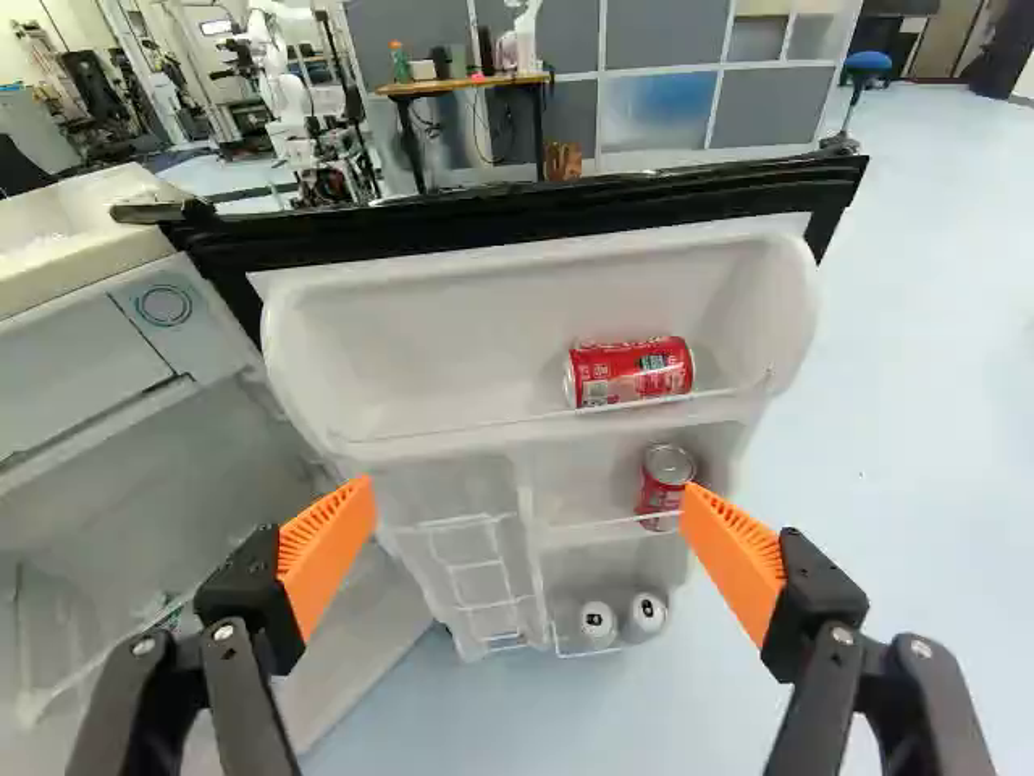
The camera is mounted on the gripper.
The longest measurement of the red can is around 98 mm.
Along the camera's viewing axis, the red can is 310 mm out.
The real-world width of the red can is close to 48 mm.
